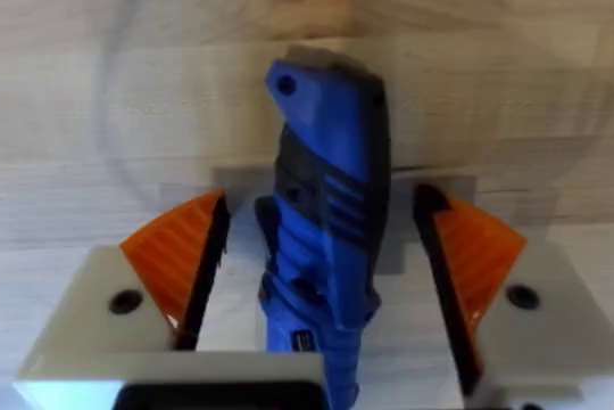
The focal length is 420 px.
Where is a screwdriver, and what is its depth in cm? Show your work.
Position in the image: (326, 229)
Opposite edges: (263, 230), (381, 239)
Size in pixels = √((381 − 263)² + (239 − 230)²) = 118 px
Physical size ≈ 5.5 cm
Distance = focal length × physical size / size in pixels = 420 × 5.5 / 118 = 19.6 cm
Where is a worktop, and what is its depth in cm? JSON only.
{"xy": [49, 104], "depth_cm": 17.9}
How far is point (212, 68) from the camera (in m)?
0.172
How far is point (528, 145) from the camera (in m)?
0.186
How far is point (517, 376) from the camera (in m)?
0.098
